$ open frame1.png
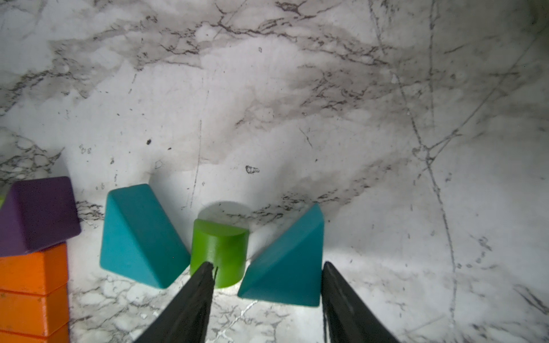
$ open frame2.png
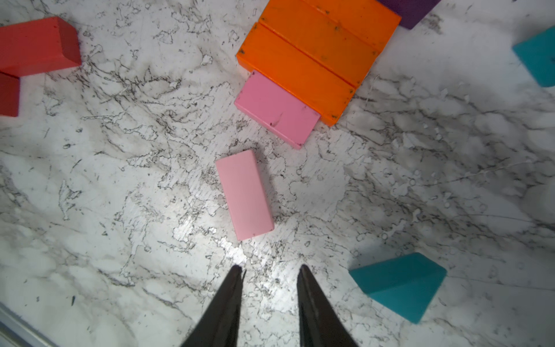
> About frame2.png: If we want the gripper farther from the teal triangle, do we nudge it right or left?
left
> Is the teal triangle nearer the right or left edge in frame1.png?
left
